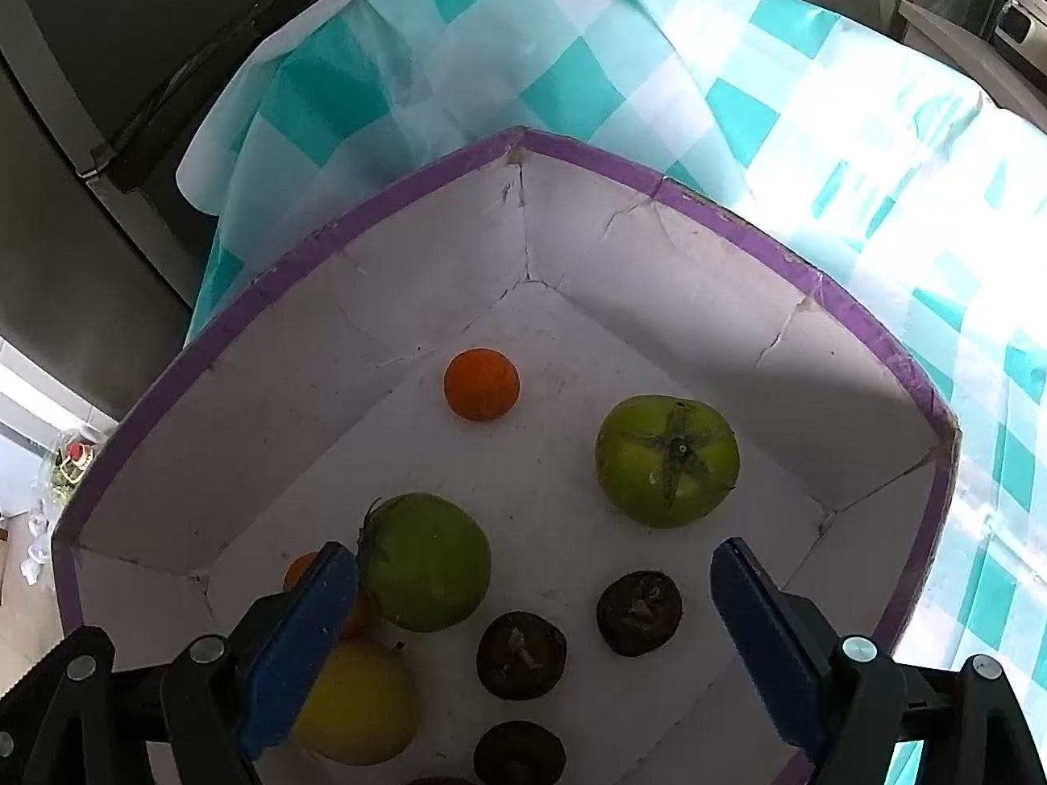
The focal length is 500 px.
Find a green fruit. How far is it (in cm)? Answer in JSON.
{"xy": [664, 454], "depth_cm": 19.9}
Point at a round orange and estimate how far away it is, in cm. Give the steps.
Pixel: (481, 381)
Endpoints: (444, 385), (519, 385)
Apparent size = 519 - 444 = 75 px
Real size ≈ 3.8 cm
Depth = focal length × real size / apparent size = 500 × 3.8 / 75 = 25.3 cm
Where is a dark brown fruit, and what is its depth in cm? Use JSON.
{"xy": [637, 611], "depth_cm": 20.1}
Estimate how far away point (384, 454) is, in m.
0.26
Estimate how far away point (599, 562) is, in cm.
23.4
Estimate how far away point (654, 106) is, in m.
0.26
